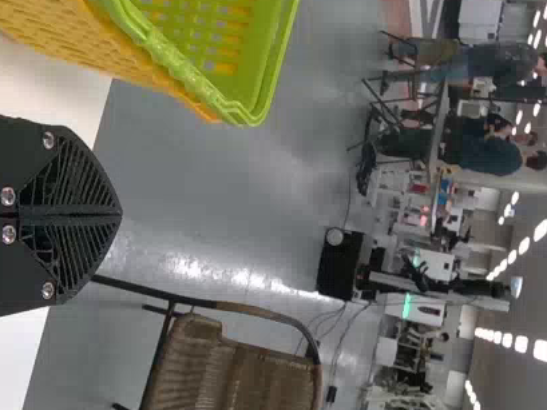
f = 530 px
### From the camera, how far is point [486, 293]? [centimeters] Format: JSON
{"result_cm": 415.0}

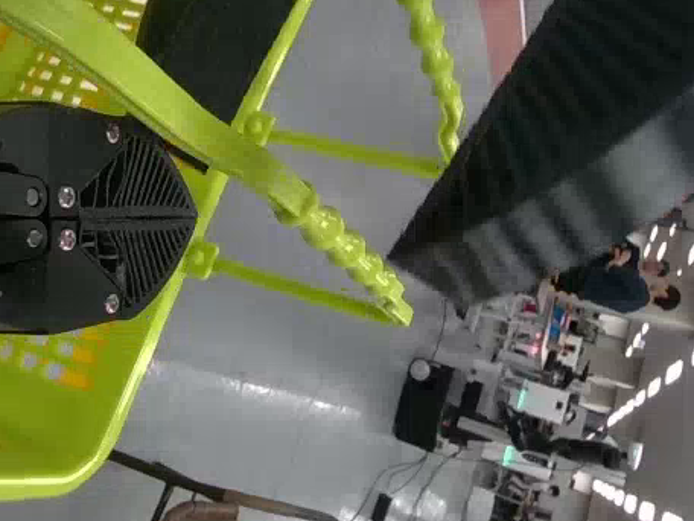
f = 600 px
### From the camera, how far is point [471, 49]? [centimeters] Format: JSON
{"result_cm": 390.0}

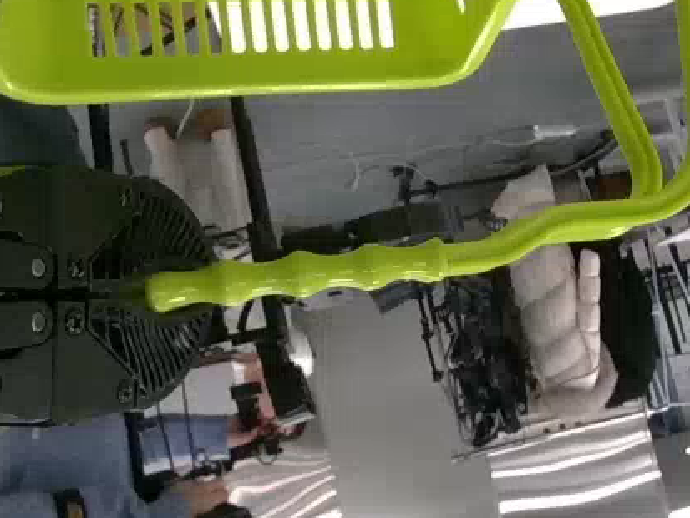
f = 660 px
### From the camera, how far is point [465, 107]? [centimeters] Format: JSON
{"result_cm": 293.2}

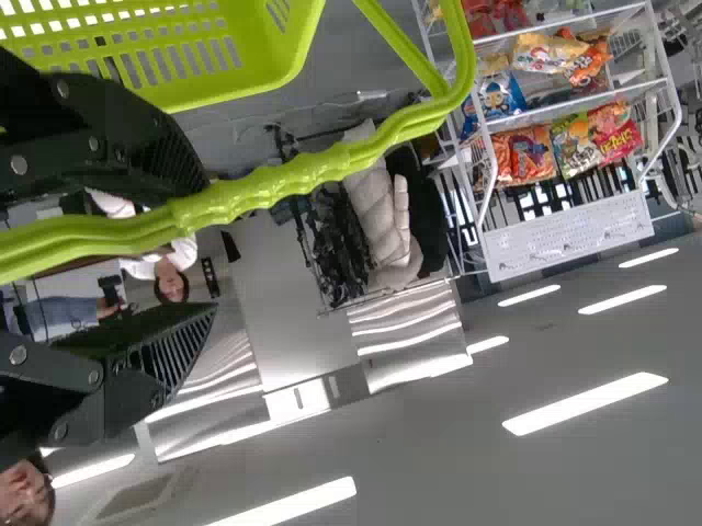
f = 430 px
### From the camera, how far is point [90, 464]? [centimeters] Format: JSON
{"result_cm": 459.1}

